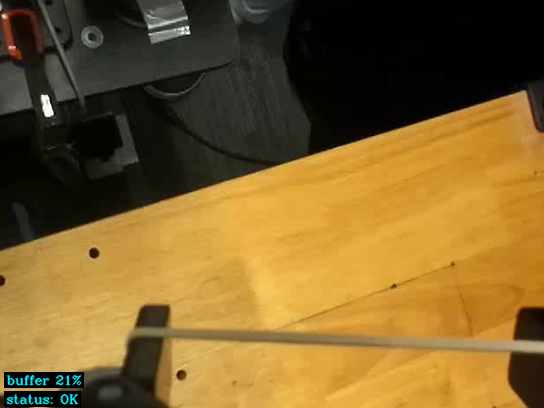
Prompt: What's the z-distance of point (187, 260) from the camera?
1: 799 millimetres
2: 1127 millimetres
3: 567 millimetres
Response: 3

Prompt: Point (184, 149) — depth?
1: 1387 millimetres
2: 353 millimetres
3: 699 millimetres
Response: 1

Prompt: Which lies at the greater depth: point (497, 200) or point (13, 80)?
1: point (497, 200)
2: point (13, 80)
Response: 1

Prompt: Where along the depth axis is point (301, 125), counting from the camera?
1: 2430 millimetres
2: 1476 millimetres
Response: 2

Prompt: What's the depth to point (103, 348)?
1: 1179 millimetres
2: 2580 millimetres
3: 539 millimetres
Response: 3

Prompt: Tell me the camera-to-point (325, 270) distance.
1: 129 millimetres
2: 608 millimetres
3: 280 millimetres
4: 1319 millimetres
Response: 2

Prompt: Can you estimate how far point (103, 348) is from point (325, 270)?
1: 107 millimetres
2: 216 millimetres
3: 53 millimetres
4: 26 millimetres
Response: 2

